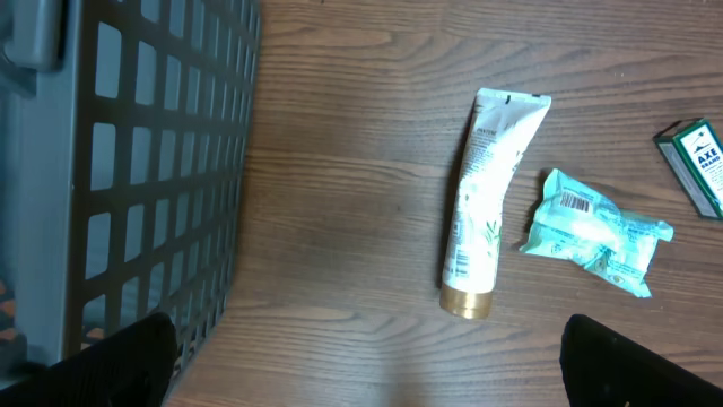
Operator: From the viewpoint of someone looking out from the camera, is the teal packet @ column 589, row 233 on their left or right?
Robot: right
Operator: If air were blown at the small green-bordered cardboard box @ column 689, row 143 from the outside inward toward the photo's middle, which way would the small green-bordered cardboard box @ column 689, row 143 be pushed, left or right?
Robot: left
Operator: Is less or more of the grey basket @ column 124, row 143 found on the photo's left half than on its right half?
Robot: more
